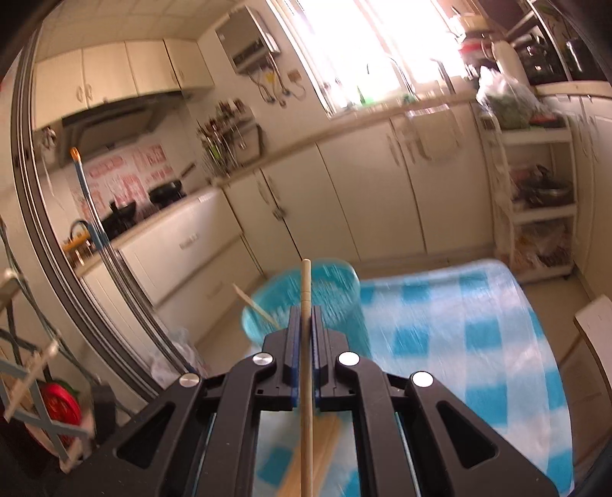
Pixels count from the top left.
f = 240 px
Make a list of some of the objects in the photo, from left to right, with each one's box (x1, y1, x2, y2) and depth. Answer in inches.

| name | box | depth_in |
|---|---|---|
| metal cooking pot | [109, 200, 137, 221] | 41.1 |
| black frying pan | [148, 180, 182, 204] | 51.1 |
| clear plastic bag | [150, 328, 208, 389] | 27.0 |
| teal plastic basket | [242, 260, 371, 357] | 11.4 |

